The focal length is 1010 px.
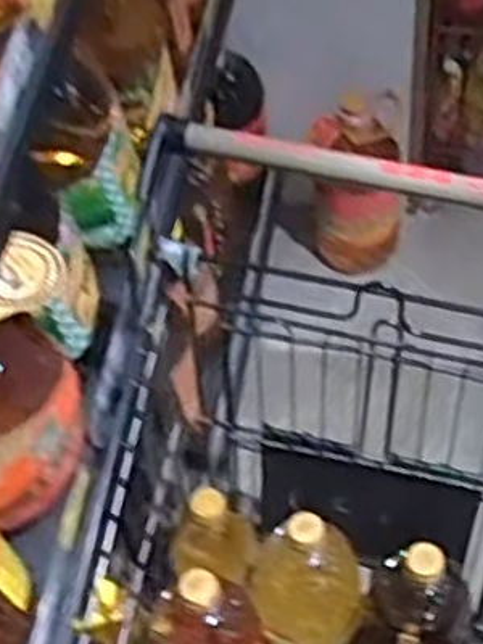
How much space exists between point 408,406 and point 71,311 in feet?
1.29

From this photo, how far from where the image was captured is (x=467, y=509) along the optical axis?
36.83 inches

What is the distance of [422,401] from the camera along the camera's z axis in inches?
34.94

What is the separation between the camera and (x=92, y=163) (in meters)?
1.13

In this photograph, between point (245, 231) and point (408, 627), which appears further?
point (245, 231)

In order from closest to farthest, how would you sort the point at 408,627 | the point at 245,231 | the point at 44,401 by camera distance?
1. the point at 408,627
2. the point at 44,401
3. the point at 245,231

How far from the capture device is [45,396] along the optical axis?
987mm

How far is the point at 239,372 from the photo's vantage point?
3.099 ft

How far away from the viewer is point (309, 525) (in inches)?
34.64

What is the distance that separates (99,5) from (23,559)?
612mm

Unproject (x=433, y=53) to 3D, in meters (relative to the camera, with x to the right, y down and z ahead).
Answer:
(0.302, -0.416, 1.599)

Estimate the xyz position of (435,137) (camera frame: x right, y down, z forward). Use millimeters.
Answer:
(327, -308, 1707)

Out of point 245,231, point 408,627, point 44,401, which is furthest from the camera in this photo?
point 245,231

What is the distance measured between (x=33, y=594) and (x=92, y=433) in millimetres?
195

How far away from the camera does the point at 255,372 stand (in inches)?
36.91

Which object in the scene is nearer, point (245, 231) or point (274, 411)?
point (274, 411)

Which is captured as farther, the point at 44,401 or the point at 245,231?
the point at 245,231

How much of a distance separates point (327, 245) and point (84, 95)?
72.8cm

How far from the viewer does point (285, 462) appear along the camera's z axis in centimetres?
97.8

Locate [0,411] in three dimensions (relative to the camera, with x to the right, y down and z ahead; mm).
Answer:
(-217, 83, 952)

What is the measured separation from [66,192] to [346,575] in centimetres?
51.6

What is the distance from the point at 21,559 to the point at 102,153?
436 mm

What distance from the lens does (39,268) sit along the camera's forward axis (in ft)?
3.04
